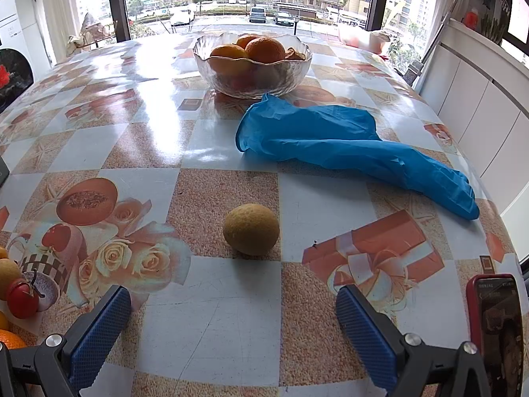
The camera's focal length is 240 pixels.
Prompt: If this photo were mirrored left-to-right, would the blue glove then appear to the left of the lone tan fruit at (251, 229)?
Response: yes

Prompt: Would the blue glove get closer to the centre if the camera's view shifted left?
Response: no

